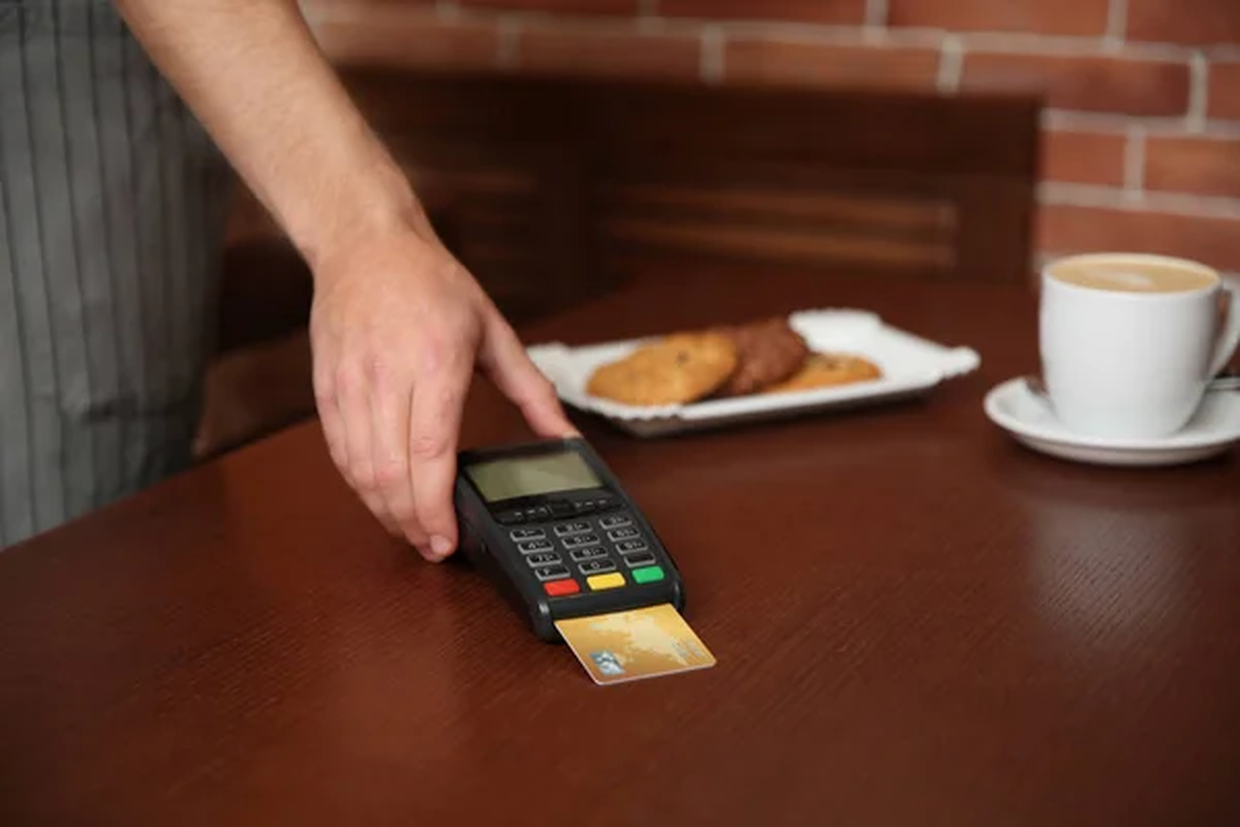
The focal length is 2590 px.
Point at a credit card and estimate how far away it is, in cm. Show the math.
Pixel: (635, 644)
Edge pixels: (565, 639), (714, 656)
Apparent span = sqrt((714 - 565)**2 + (656 - 639)**2) = 150 px
Real span ~ 6.7 cm
Depth = focal length * real span / apparent span = 2590 * 6.7 / 150 = 115.7 cm
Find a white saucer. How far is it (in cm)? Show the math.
Pixel: (1114, 451)
Edge pixels: (986, 414), (1238, 439)
Apparent span = sqrt((1238 - 986)**2 + (439 - 414)**2) = 253 px
Real span ~ 13.4 cm
Depth = focal length * real span / apparent span = 2590 * 13.4 / 253 = 137.2 cm
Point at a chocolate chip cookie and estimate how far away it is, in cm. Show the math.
Pixel: (668, 371)
Edge pixels: (587, 389), (734, 354)
Apparent span = sqrt((734 - 587)**2 + (389 - 354)**2) = 151 px
Real span ~ 8.4 cm
Depth = focal length * real span / apparent span = 2590 * 8.4 / 151 = 144.1 cm
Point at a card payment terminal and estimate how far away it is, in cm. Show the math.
Pixel: (559, 534)
Edge pixels: (457, 466), (678, 610)
Apparent span = sqrt((678 - 457)**2 + (610 - 466)**2) = 264 px
Real span ~ 12.4 cm
Depth = focal length * real span / apparent span = 2590 * 12.4 / 264 = 121.7 cm
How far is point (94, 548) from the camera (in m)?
1.267
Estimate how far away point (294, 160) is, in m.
1.363
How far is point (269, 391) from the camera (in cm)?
220.4
